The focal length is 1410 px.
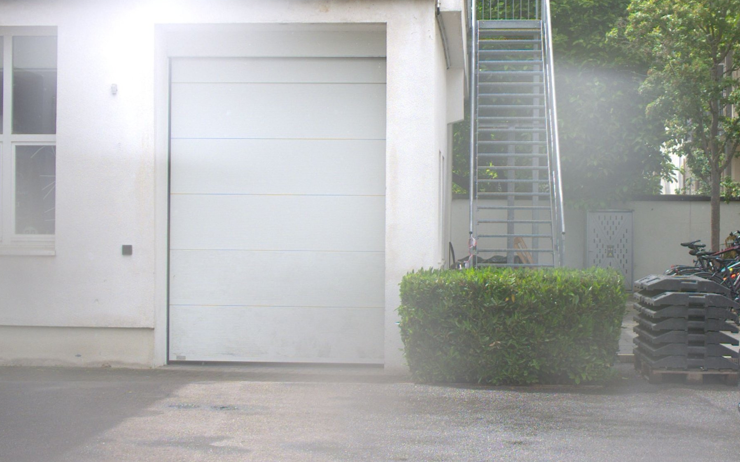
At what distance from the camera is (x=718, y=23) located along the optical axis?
2073 cm

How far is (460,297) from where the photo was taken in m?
12.7

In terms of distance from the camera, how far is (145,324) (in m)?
14.9

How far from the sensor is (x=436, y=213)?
48.0 feet

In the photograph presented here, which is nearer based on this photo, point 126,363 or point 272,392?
point 272,392

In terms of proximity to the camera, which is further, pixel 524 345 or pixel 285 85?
pixel 285 85

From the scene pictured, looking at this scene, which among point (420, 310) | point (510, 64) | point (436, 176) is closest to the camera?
point (420, 310)

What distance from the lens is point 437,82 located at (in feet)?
48.0

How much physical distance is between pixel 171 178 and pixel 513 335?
456 centimetres

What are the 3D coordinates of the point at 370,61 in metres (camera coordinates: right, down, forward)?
(0.00, -1.84, 15.41)

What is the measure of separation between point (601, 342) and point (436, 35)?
151 inches

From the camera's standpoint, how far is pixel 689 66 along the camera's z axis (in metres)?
20.6

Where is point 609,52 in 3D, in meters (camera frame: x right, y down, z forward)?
(4.35, -3.23, 25.64)

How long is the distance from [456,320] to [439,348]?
296 millimetres

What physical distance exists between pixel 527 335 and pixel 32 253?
5565 mm

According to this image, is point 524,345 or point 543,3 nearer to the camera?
point 524,345

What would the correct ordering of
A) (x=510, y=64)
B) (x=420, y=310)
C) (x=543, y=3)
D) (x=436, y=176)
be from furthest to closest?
(x=543, y=3), (x=510, y=64), (x=436, y=176), (x=420, y=310)

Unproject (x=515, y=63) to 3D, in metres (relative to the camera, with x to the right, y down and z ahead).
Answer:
(2.25, -2.58, 21.83)

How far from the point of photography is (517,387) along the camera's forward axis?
41.5ft

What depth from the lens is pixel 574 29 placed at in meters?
25.9

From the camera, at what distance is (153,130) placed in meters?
14.9

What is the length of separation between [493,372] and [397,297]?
7.61 ft

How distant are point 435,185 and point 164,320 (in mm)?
3187
